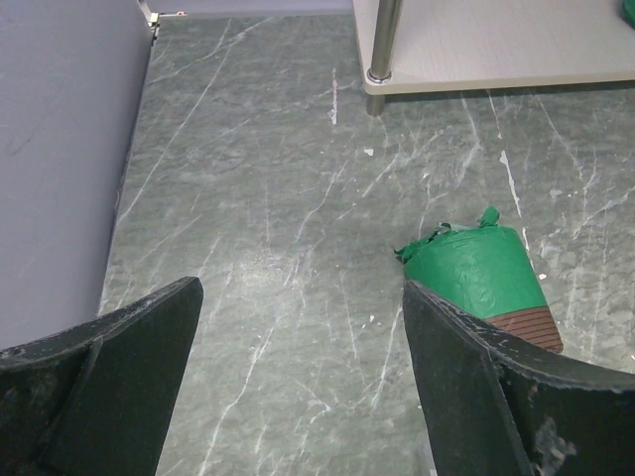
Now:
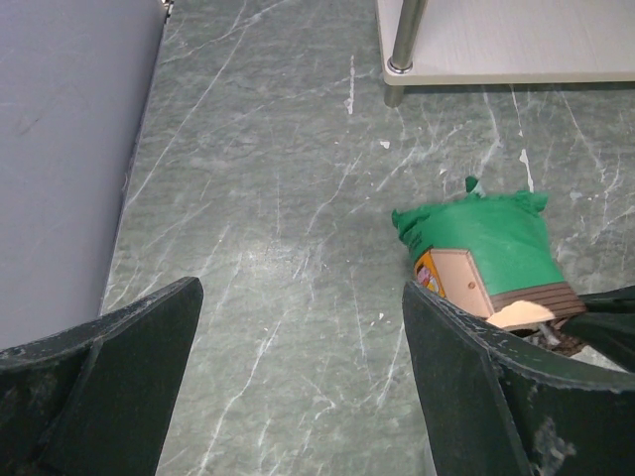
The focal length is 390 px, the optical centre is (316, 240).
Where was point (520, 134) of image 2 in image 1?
[499, 136]
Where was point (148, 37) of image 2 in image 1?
[136, 59]
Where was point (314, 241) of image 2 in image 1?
[303, 248]
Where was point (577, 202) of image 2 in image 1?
[558, 199]
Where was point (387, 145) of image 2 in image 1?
[371, 152]
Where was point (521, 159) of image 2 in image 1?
[501, 160]
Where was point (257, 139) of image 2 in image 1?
[244, 152]
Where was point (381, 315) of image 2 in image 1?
[372, 318]
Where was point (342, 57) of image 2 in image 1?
[324, 70]
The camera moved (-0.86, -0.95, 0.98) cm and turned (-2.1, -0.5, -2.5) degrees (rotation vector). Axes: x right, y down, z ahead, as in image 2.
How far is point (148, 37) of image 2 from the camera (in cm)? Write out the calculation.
Match in image 1: (136, 59)
Lens distortion: small
With the camera's turn undone = (136, 59) rotated by (2.1, 0.5, 2.5) degrees = (145, 34)
Shift in x = 145 − 148 = -3 px, too small to triangulate
Depth by eye ≈ 56.6 cm
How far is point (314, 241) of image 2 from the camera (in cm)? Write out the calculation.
Match in image 1: (303, 248)
Lens distortion: small
With the camera's turn undone = (303, 248) rotated by (2.1, 0.5, 2.5) degrees = (306, 233)
Shift in x = 306 − 314 = -8 px, too small to triangulate
Depth by eye ≈ 45.7 cm
